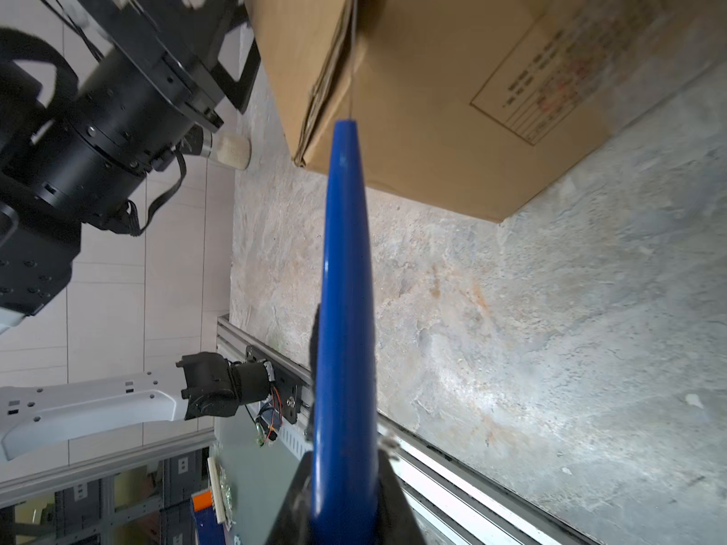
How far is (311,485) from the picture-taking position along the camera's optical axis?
0.196 ft

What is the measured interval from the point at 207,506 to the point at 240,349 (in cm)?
39.8

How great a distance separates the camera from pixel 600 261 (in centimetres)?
21.1

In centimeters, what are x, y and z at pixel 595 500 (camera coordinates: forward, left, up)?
(20.2, -14.9, -13.8)

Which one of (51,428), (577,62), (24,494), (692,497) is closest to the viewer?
(577,62)

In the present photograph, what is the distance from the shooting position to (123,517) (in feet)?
4.92

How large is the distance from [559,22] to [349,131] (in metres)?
0.11

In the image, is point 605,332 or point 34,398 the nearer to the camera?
point 605,332

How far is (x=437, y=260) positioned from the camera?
29.7 centimetres

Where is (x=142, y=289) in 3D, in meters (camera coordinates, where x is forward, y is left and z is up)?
(0.643, 0.495, -0.035)

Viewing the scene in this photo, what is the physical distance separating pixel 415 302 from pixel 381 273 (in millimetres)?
55

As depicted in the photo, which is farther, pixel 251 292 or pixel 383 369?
pixel 251 292

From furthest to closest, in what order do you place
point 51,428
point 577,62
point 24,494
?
point 24,494
point 51,428
point 577,62

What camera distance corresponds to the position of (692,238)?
0.18 m

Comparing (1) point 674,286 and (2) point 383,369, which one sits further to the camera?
(2) point 383,369

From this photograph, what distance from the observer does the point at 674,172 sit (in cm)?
19.1

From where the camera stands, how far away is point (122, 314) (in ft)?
2.04

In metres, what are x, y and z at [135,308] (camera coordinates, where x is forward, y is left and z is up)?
(0.637, 0.508, -0.076)

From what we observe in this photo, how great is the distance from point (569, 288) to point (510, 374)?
0.07 metres

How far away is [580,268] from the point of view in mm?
217

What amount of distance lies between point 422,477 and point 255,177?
560 mm

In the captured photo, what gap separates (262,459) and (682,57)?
2.184 feet

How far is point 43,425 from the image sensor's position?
11.34 inches
